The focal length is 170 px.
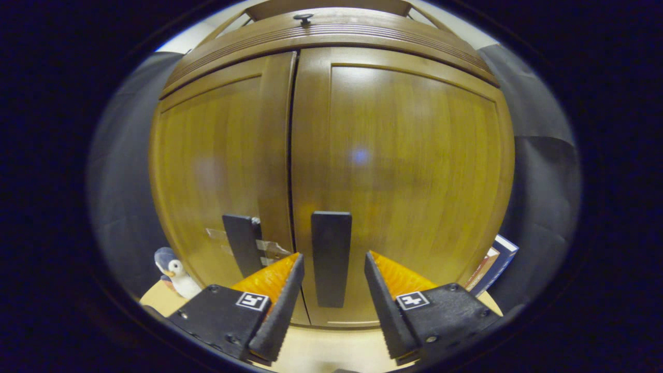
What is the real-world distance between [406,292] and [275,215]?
0.437 feet

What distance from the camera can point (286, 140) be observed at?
133 mm

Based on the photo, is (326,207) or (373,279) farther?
(326,207)

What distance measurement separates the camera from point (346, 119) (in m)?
0.126

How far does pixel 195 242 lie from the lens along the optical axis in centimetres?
17.8

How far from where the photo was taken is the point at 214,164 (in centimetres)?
14.4

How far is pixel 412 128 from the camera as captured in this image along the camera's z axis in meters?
0.125

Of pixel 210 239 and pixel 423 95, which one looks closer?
pixel 423 95

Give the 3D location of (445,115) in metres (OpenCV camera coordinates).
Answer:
(0.110, -0.083, 0.118)

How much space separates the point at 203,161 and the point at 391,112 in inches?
7.97

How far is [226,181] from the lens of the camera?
0.148 metres

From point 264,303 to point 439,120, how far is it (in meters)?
0.205

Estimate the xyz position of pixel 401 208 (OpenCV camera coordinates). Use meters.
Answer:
(0.065, 0.019, 0.146)

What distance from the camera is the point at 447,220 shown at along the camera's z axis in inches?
5.83

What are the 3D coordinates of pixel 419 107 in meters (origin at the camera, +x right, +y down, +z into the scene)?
(0.079, -0.086, 0.119)

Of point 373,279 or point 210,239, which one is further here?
point 210,239

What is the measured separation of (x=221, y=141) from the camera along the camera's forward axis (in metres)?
0.137

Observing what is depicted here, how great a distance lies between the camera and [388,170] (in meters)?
0.137

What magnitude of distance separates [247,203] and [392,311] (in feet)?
0.523

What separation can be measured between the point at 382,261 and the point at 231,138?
19.1cm

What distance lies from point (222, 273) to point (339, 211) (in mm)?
228
